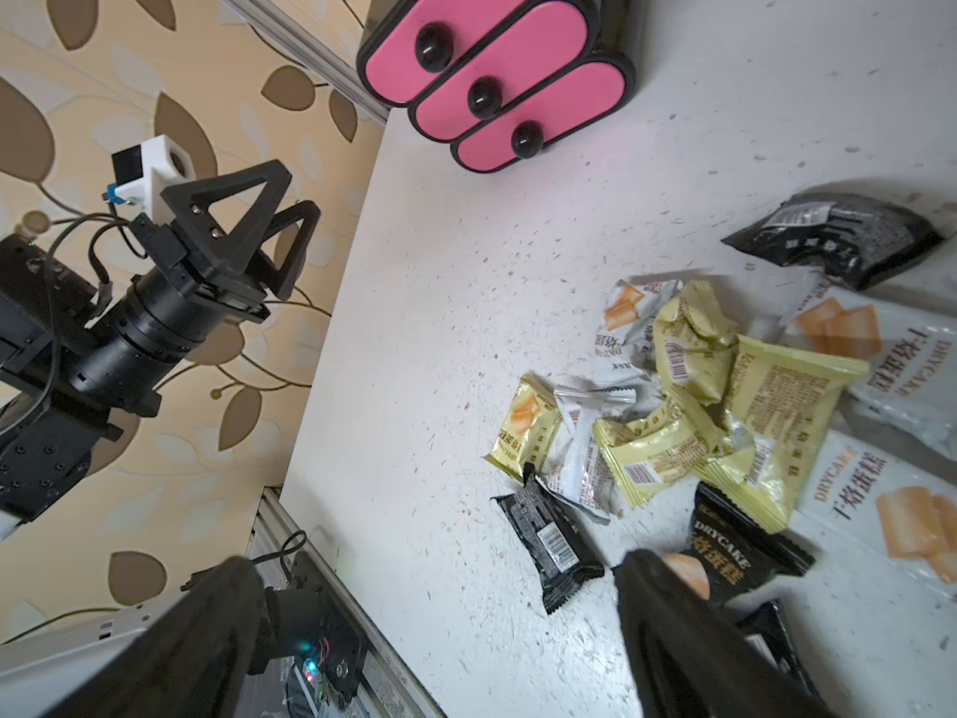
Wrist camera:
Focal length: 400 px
the black packet at column 853, row 235 in-plane gripper correction:
206 millimeters to the right, then 48 millimeters up
remaining gripper advance to the yellow packet at column 786, row 385:
114 millimeters
sideways offset of the yellow packet at column 786, row 385 from fingertips:
179 millimeters to the right
forward reach from the fingertips to the black packet at column 853, row 235:
139 millimeters
